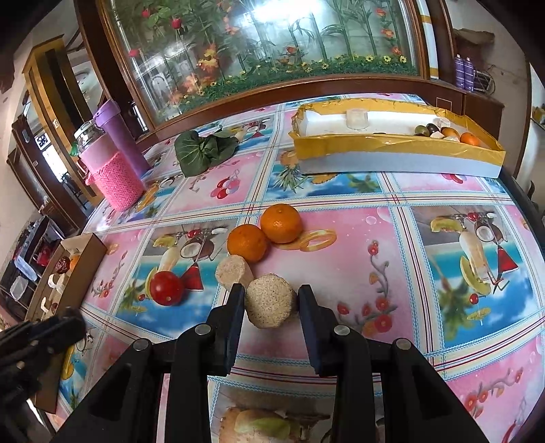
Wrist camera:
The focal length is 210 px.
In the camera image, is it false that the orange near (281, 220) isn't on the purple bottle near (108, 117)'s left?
no

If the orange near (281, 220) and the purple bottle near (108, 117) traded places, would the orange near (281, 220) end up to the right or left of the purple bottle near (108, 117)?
left

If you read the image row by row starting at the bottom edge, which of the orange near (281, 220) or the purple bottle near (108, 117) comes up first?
the orange

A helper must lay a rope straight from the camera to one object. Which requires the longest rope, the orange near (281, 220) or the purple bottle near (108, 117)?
the purple bottle

